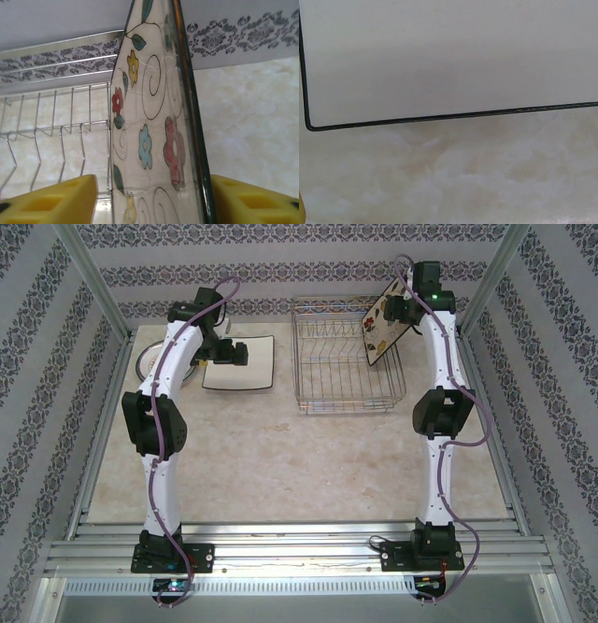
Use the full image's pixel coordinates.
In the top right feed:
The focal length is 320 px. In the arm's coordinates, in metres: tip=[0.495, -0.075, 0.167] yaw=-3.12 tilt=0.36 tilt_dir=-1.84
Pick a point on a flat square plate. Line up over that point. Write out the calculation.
Flat square plate: at (464, 6)
Going straight down, the gripper lands at: (441, 118)
Error right in the image ≈ 0.015 m
Error up in the image ≈ 0.075 m
Image right, in the arm's axes = (cos(yaw), sin(yaw)) = (cos(-3.12), sin(-3.12)) = (-1.000, -0.022)
Image up, in the arm's axes = (-sin(yaw), cos(yaw)) = (0.022, -1.000)
Move = error right × image right + error up × image up = 0.015 × (-1.000, -0.022) + 0.075 × (0.022, -1.000) = (-0.013, -0.075) m
Target = tip + move = (0.495, -0.075) + (-0.013, -0.075) = (0.482, -0.150) m
Length of the move = √((-0.013)² + (-0.075)²) = 0.076 m
Lined up already (within 0.02 m)? 0.076 ≥ 0.02, so no
